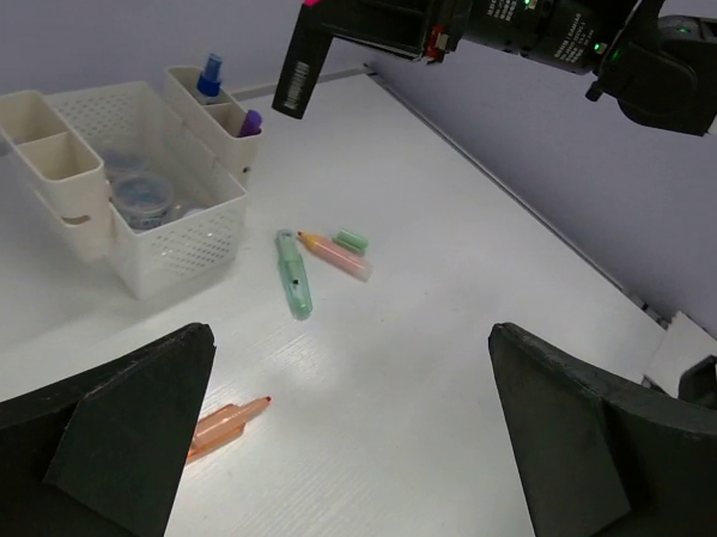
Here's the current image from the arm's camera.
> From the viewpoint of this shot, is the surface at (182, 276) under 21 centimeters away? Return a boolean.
False
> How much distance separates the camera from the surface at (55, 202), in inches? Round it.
15 inches from the camera.
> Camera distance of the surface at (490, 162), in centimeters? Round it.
About 87 centimeters from the camera.
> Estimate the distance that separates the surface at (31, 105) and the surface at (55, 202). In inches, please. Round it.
It comes to 4 inches.
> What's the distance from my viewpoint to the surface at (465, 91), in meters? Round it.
0.85 meters from the camera.
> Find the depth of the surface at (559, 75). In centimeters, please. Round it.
Looks like 73 centimeters.
